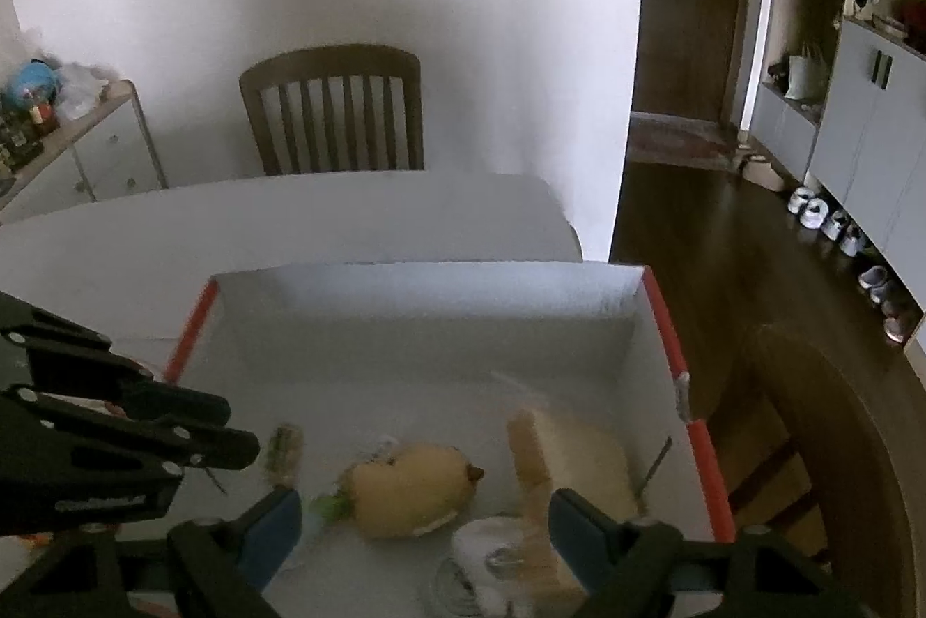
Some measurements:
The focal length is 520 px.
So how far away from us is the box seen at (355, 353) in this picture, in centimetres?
about 36.1 centimetres
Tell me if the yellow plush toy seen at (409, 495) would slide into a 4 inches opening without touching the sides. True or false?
true
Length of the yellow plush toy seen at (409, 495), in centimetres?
about 7.6 centimetres
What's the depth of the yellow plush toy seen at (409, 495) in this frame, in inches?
about 10.9 inches
